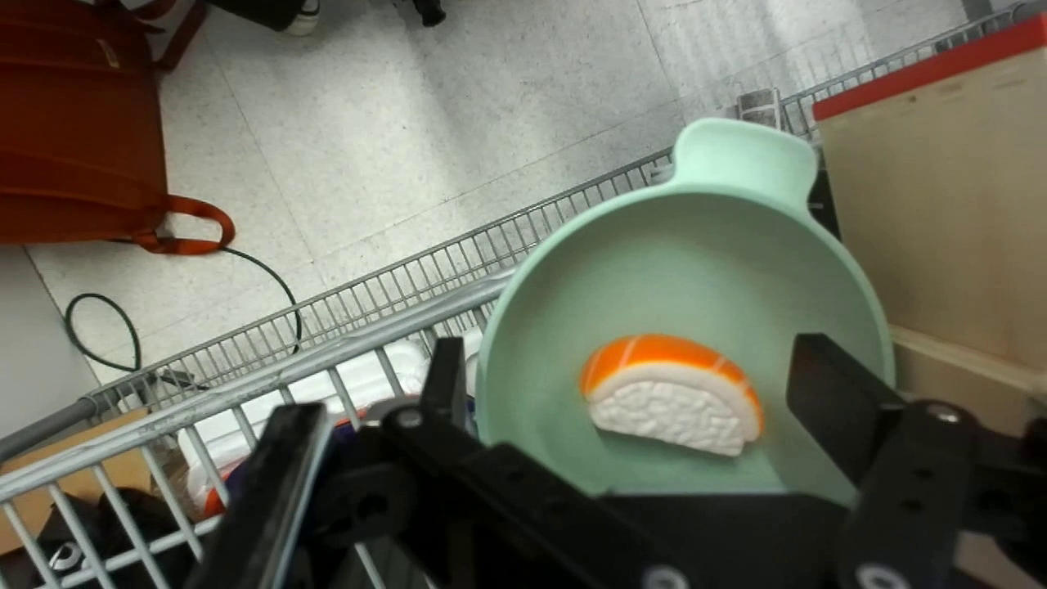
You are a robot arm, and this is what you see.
Q1. If the pale green pan at x=699, y=260 were slid straight up to the top edge of the photo, would it still be in the left half?
A1. no

Q2. Which border of the image, left or right, is farther from the pale green pan at x=699, y=260?
A2. left

